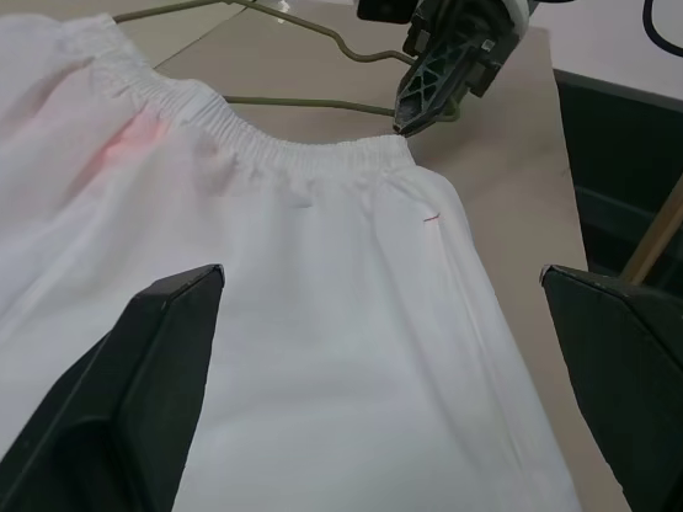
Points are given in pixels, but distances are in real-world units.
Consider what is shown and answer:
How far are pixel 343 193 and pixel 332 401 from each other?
13.2 centimetres

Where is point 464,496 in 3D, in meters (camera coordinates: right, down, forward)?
(0.047, 0.092, 0.182)

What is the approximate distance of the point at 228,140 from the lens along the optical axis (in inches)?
12.00

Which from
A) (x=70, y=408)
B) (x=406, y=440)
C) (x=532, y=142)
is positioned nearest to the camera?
(x=70, y=408)

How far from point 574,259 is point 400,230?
0.112 meters

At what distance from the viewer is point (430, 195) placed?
277mm

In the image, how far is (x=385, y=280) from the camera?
0.249m

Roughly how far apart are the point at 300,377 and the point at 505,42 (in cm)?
24.7

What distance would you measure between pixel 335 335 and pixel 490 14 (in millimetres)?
223

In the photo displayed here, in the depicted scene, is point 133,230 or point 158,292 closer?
point 158,292

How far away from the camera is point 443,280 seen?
241mm

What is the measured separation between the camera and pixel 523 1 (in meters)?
0.297

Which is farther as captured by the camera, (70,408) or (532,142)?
(532,142)

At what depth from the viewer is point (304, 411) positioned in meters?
0.201

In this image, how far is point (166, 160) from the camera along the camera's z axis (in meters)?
0.279

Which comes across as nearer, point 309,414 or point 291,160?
point 309,414

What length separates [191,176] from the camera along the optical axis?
27.8cm

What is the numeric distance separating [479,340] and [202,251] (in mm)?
141

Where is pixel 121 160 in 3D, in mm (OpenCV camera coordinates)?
(-128, -56, 279)

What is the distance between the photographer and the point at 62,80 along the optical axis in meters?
0.306

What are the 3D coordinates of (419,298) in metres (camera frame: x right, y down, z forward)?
(0.038, 0.021, 0.239)

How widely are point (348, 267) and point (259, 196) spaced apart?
0.071 meters

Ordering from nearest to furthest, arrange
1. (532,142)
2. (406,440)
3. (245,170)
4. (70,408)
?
(70,408)
(406,440)
(245,170)
(532,142)
